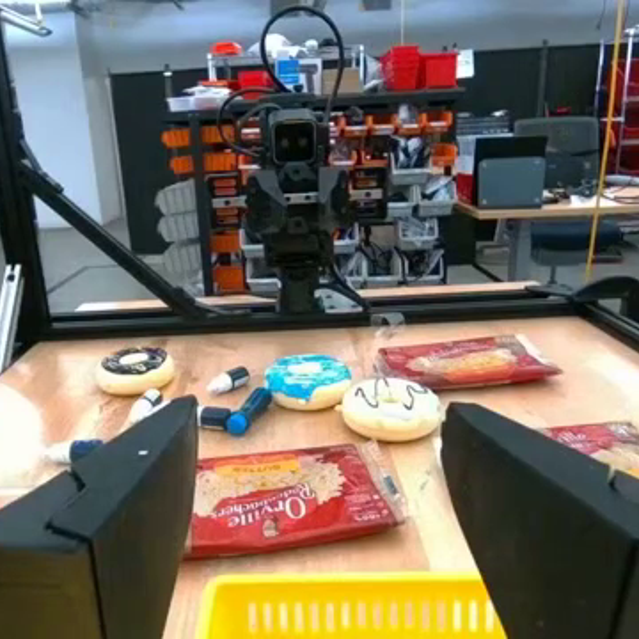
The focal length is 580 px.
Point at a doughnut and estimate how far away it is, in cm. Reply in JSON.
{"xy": [307, 378], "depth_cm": 54.2}
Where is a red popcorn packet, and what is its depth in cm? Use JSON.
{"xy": [485, 361], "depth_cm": 60.2}
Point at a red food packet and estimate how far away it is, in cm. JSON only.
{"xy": [611, 441], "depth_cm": 42.5}
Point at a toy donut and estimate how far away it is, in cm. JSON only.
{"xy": [391, 409], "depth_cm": 48.4}
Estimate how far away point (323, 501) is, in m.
0.387
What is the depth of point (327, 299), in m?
0.793
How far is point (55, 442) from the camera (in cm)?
51.0
